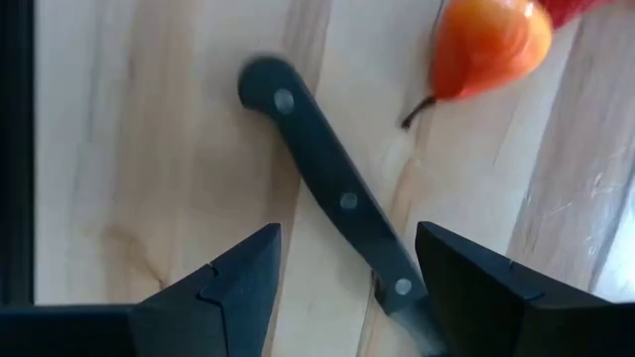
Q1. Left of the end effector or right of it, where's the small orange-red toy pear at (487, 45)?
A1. right

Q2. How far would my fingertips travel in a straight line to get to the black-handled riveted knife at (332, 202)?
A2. 13 millimeters

